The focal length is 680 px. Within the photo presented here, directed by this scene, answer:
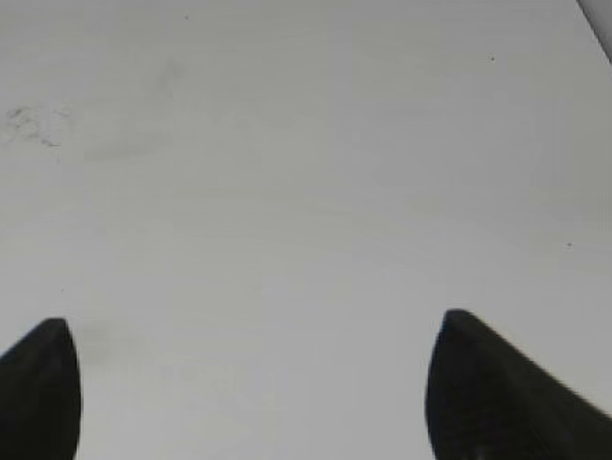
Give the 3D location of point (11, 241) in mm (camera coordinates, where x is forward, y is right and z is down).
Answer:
(403, -177, 7)

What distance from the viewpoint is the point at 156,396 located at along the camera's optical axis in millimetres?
349

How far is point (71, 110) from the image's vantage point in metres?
0.471

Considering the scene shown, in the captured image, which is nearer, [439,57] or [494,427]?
[494,427]

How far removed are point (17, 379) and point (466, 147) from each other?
0.408 metres

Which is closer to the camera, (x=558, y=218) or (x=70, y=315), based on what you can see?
(x=70, y=315)

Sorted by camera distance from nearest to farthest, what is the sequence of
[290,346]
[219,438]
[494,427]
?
1. [494,427]
2. [219,438]
3. [290,346]

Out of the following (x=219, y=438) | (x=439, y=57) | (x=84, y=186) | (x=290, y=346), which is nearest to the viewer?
(x=219, y=438)

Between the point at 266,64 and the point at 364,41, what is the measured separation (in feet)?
0.261

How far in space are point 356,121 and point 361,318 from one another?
15.5cm

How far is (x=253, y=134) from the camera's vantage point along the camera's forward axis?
1.525 feet

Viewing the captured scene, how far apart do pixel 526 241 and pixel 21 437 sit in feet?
1.218

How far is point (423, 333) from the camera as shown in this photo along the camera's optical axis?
379 mm

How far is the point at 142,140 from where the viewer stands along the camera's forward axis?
1.501 ft

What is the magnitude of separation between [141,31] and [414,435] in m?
0.363

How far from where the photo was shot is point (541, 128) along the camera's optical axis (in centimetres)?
47.8

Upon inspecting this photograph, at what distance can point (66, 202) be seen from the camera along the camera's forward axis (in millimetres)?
423

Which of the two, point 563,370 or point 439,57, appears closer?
point 563,370

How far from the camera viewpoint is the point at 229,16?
21.34 inches

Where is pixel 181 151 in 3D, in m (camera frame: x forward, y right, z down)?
(0.453, -0.083, -0.053)

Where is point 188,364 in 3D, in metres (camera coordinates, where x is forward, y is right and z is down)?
(0.361, -0.062, 0.072)

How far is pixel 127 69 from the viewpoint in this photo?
1.642ft

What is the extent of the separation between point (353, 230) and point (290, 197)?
0.151ft
